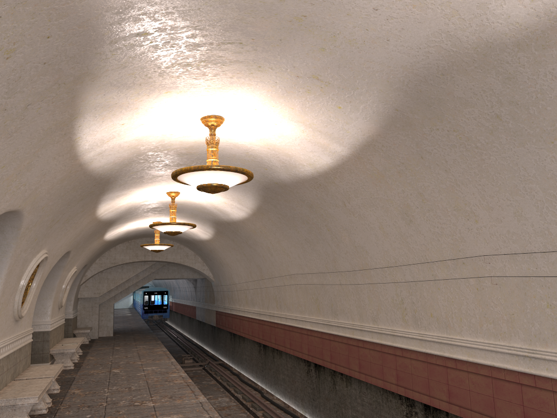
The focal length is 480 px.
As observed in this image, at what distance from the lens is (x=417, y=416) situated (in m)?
6.81

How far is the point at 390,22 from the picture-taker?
373 centimetres

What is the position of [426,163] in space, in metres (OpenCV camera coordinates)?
(1.60, -0.50, 5.21)

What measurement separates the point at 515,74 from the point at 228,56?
7.94 feet

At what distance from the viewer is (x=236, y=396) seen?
13340 millimetres

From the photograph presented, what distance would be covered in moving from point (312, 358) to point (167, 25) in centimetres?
821

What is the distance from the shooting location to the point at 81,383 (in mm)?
10153

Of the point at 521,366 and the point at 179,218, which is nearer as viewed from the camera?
the point at 521,366

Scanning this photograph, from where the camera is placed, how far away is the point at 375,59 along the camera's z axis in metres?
4.24

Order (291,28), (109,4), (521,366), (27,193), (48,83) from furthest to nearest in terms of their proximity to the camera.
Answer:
(27,193)
(521,366)
(291,28)
(48,83)
(109,4)

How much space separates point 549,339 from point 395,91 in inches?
110

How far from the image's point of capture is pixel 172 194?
1048 centimetres

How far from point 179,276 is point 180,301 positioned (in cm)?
1126

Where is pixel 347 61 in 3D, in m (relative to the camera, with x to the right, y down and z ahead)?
(0.63, -1.34, 4.37)

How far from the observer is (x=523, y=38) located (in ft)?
11.1

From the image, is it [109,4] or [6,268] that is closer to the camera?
[109,4]

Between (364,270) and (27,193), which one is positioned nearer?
(27,193)

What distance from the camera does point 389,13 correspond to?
3.64 m

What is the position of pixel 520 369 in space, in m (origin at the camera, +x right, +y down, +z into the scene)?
(2.46, 1.64, 4.91)

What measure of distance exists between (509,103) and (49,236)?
711 centimetres

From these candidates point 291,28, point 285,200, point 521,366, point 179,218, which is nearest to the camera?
point 291,28

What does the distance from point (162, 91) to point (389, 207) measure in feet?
10.6

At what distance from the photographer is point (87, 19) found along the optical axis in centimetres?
314
